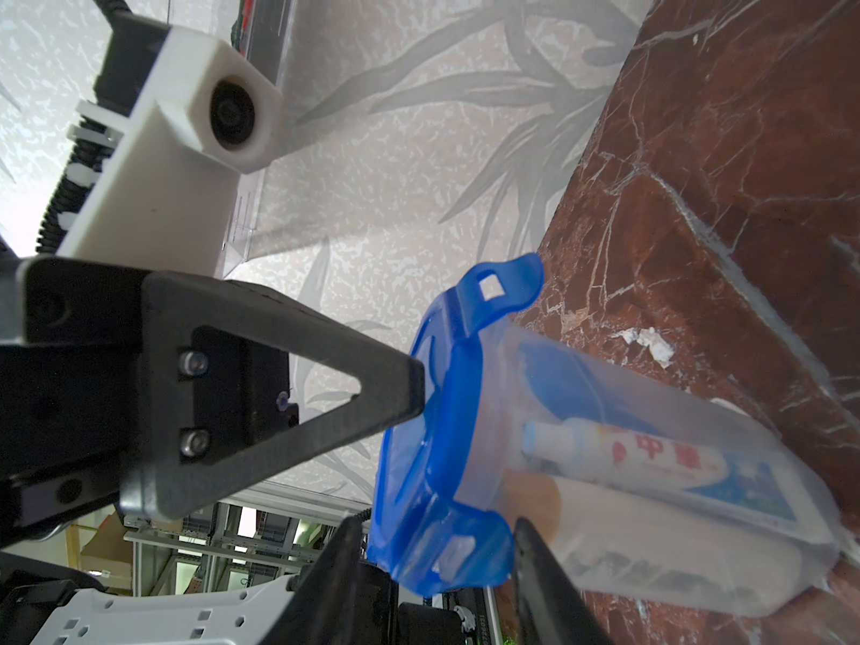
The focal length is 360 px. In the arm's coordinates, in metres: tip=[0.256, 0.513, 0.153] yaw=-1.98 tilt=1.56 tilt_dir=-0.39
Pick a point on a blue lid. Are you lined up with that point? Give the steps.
Blue lid: pixel (441, 545)
Spot straight below the gripper: (433, 531)
Gap right in the image ≈ 0.001 m
Gap up in the image ≈ -0.004 m
Image right, in the arm's axes = (cos(yaw), sin(yaw)) = (cos(-1.98), sin(-1.98)) = (-0.398, -0.917)
Image up, in the arm's axes = (-sin(yaw), cos(yaw)) = (0.917, -0.398)
Move = gap right × image right + gap up × image up = 0.001 × (-0.398, -0.917) + (-0.004) × (0.917, -0.398) = (-0.004, 0.001) m
Goal = tip + move = (0.256, 0.513) + (-0.004, 0.001) = (0.252, 0.514) m
Distance to move = √((-0.004)² + 0.001²) = 0.004 m
Lined up (within 0.02 m)? 0.004 < 0.02, so yes
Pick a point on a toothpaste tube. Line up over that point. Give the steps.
Toothpaste tube: pixel (742, 487)
Spot straight below the gripper: (433, 531)
Gap right in the image ≈ 0.028 m
Gap up in the image ≈ 0.022 m
Image right, in the arm's axes = (cos(yaw), sin(yaw)) = (cos(-1.98), sin(-1.98)) = (-0.398, -0.917)
Image up, in the arm's axes = (-sin(yaw), cos(yaw)) = (0.917, -0.398)
Move = gap right × image right + gap up × image up = 0.028 × (-0.398, -0.917) + 0.022 × (0.917, -0.398) = (0.009, -0.034) m
Goal = tip + move = (0.256, 0.513) + (0.009, -0.034) = (0.265, 0.479) m
Distance to move = √(0.009² + (-0.034)²) = 0.035 m
Already lined up (within 0.02 m)? 0.035 ≥ 0.02, so no
